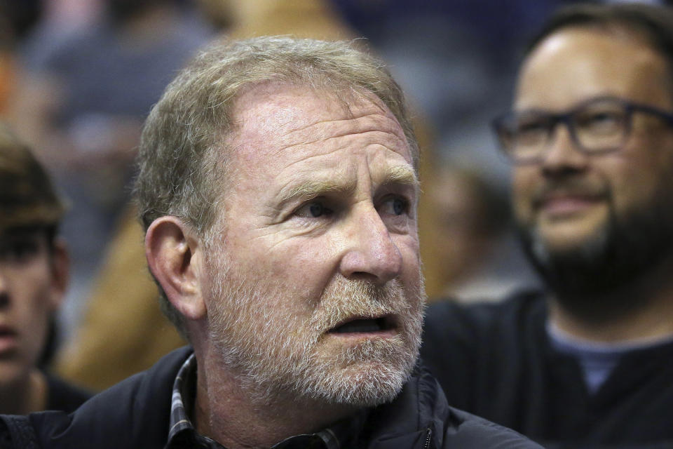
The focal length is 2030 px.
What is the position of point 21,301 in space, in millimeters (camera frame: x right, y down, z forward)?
(-1010, 246, 6500)

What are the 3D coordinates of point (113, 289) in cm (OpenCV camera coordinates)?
(-109, 32, 994)

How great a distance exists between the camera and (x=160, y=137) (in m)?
5.62

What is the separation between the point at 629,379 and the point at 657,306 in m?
0.59

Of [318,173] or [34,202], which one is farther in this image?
[34,202]

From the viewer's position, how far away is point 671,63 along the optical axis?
842 cm

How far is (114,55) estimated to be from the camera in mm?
12242

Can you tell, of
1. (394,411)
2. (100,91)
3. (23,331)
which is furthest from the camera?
(100,91)

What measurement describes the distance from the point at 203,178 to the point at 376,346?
2.40 ft

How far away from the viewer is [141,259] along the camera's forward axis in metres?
9.73

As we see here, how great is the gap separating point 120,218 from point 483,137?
9.21ft

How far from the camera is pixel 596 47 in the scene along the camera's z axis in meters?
8.36

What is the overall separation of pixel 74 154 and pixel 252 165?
718 centimetres

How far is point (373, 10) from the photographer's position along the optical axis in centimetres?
1358

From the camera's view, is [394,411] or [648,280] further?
[648,280]

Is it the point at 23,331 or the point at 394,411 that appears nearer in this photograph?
the point at 394,411

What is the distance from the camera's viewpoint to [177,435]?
5.13m

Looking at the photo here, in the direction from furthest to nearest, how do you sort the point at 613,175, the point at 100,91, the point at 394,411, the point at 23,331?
the point at 100,91 → the point at 613,175 → the point at 23,331 → the point at 394,411

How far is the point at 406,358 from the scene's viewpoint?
503 cm

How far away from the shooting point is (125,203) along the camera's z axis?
456 inches

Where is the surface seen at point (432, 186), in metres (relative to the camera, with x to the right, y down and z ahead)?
(0.53, -0.21, 11.14)

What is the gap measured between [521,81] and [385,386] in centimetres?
410

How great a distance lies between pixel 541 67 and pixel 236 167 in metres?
3.57
